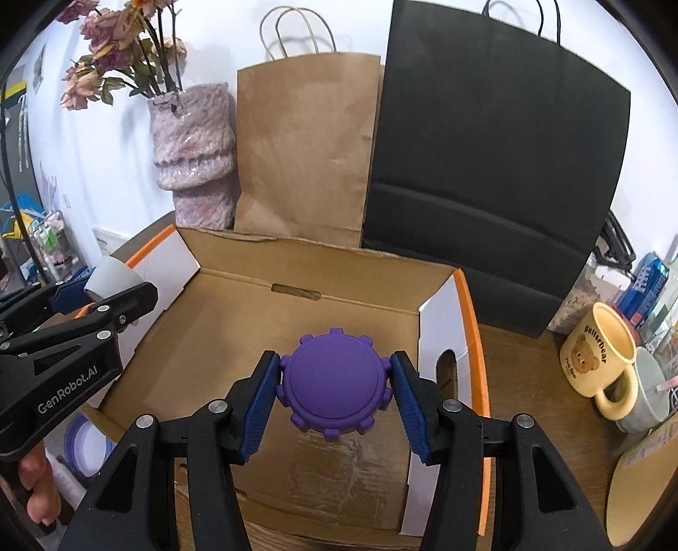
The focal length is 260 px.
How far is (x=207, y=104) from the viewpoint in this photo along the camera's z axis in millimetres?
243

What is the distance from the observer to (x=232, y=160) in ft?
1.073

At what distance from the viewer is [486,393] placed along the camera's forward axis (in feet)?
0.427

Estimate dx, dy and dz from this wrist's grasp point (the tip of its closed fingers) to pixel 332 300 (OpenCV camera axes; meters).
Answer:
(-0.005, -0.023, 0.154)

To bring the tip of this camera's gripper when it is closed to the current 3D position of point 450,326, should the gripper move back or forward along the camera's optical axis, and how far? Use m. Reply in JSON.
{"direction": "forward", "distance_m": 0.071}

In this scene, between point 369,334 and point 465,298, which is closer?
point 465,298

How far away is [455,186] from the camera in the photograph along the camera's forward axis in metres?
0.204

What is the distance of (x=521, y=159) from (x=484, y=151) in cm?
3.6

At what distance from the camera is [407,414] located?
0.269 ft

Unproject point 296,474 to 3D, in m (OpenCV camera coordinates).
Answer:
(-0.027, 0.133, 0.149)

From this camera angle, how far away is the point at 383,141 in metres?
0.203

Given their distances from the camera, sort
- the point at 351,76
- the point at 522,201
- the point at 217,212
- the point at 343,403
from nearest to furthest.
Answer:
the point at 343,403 < the point at 522,201 < the point at 351,76 < the point at 217,212

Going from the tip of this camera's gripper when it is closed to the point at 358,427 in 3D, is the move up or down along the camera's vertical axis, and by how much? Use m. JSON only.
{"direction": "down", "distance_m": 0.019}

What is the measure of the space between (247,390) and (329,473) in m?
0.122

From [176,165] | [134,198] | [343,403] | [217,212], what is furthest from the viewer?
[134,198]

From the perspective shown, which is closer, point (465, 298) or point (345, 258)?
point (465, 298)

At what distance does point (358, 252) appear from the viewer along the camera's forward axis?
9.49 inches

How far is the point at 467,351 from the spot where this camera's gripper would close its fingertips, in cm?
10.0

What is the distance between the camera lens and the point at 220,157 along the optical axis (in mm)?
305

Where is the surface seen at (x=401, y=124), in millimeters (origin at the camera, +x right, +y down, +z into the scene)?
(57, -142, 188)

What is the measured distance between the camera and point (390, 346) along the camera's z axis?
0.241 meters

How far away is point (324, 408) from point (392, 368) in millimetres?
34

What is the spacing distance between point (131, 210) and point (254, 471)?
77.2 cm

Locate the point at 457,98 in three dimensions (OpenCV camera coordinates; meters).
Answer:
(0.102, -0.158, 0.157)

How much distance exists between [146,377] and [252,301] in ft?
0.466

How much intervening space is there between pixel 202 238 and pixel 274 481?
258 millimetres

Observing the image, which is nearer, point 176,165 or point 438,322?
point 438,322
